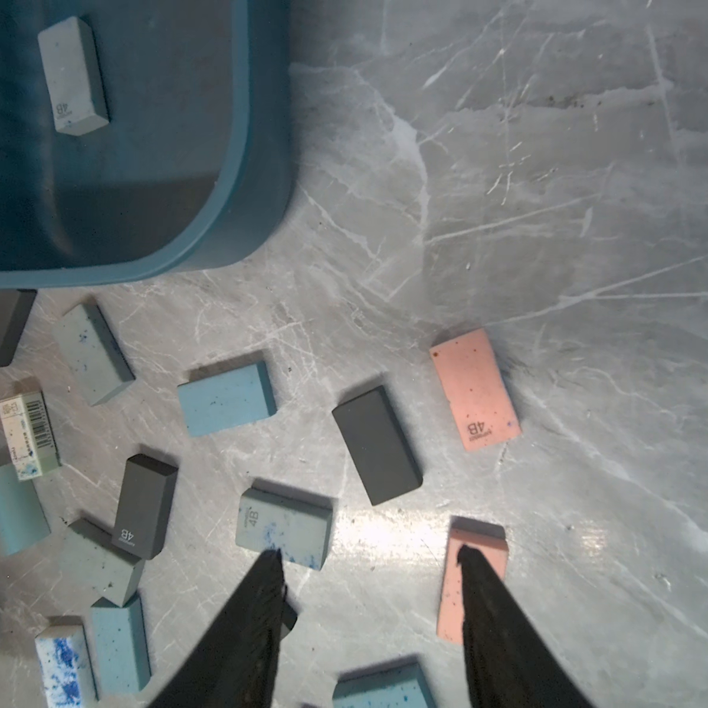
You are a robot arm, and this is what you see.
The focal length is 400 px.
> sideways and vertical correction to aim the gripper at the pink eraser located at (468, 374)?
Roughly 0.040m right and 0.003m up.
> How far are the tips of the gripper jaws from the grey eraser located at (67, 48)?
It measures 0.253m.
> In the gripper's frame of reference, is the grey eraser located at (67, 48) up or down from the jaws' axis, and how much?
You'd move 0.122m up.
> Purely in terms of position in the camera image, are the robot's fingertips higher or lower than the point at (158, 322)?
The robot's fingertips are lower in the camera image.
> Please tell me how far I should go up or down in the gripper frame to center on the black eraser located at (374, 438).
It's 0.026m down in the gripper's frame.
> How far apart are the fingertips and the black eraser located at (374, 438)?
Something like 0.083m.
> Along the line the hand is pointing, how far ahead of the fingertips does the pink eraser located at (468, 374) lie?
About 0.082m along the axis.
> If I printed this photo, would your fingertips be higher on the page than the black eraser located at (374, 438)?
No.
